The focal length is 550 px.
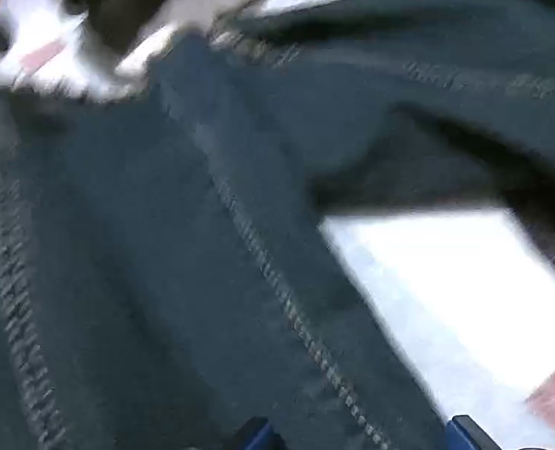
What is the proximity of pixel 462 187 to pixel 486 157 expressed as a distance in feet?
0.053

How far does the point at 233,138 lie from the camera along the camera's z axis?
0.239m

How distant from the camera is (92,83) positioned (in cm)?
48.3

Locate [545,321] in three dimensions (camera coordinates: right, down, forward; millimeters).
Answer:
(96, 33, 181)

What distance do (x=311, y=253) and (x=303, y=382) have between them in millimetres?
49

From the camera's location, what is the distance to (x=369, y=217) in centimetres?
23.4

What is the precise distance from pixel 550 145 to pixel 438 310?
0.076m

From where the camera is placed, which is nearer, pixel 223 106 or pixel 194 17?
pixel 223 106

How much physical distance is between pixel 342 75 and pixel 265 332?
0.139m

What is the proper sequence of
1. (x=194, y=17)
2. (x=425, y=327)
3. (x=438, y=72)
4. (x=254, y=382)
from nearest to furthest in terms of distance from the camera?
(x=254, y=382) < (x=425, y=327) < (x=438, y=72) < (x=194, y=17)

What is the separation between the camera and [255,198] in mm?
215

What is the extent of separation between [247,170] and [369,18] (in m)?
0.126

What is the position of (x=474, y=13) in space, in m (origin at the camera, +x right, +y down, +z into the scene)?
(0.098, -0.114, 0.263)

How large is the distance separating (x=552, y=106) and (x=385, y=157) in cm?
7.1

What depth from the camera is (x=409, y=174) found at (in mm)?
220

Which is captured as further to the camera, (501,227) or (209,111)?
(209,111)

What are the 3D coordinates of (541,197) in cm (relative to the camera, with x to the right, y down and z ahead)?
(10.3, -1.3, 20.1)

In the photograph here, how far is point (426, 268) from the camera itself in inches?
8.41

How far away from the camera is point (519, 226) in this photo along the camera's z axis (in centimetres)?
20.4

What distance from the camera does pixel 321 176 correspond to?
0.228m

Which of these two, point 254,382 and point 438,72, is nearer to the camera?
point 254,382

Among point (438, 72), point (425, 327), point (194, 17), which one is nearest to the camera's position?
point (425, 327)

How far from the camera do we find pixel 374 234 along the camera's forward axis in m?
0.230
